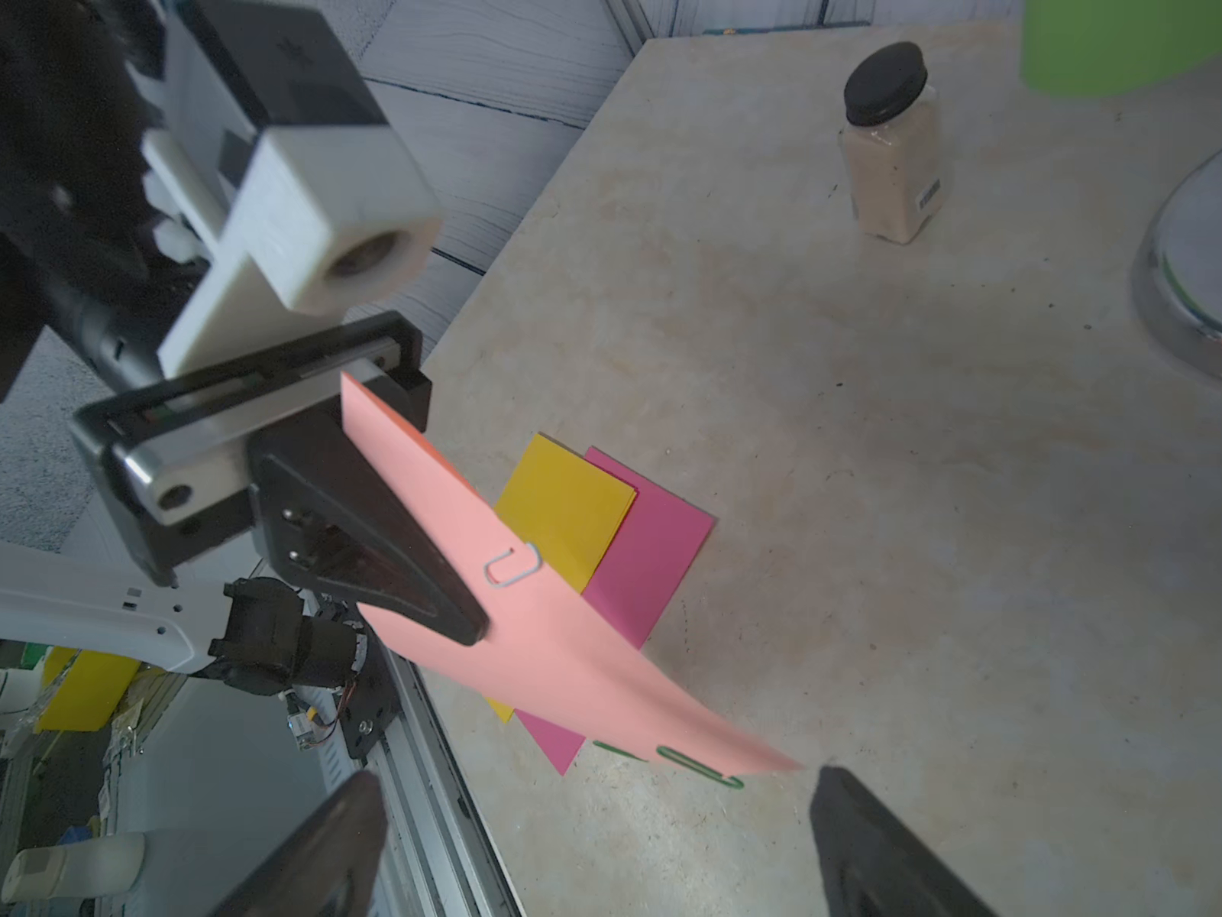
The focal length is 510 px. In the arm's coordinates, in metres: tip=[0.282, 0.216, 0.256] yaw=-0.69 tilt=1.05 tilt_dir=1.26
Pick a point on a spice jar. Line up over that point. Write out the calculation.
Spice jar: at (893, 150)
Where the gripper would land: (849, 776)
Gap right in the image: about 0.100 m
Gap up in the image: about 0.311 m
Image right, in the arm's axes = (cos(yaw), sin(yaw)) = (cos(-0.69), sin(-0.69)) = (0.771, -0.637)
Image up, in the arm's axes = (-sin(yaw), cos(yaw)) = (0.637, 0.771)
Move = gap right * image right + gap up * image up = 0.100 * (0.771, -0.637) + 0.311 * (0.637, 0.771) = (0.275, 0.176) m
Target = tip + move = (0.282, 0.216) + (0.275, 0.176) = (0.557, 0.392) m
Distance to move = sqrt(0.275^2 + 0.176^2) = 0.326 m
Lined up before moving (within 0.02 m)? 0.326 >= 0.02, so no
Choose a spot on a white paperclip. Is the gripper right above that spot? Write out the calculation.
White paperclip: at (513, 565)
Where the gripper would land: (849, 776)
Gap right in the image: about -0.033 m
Gap up in the image: about 0.046 m
Image right, in the arm's axes = (cos(yaw), sin(yaw)) = (cos(-0.69), sin(-0.69)) = (0.771, -0.637)
Image up, in the arm's axes = (-sin(yaw), cos(yaw)) = (0.637, 0.771)
Move = gap right * image right + gap up * image up = -0.033 * (0.771, -0.637) + 0.046 * (0.637, 0.771) = (0.004, 0.056) m
Target = tip + move = (0.282, 0.216) + (0.004, 0.056) = (0.286, 0.272) m
Distance to move = sqrt(0.004^2 + 0.056^2) = 0.056 m
Lined up (within 0.02 m)? 0.056 >= 0.02, so no
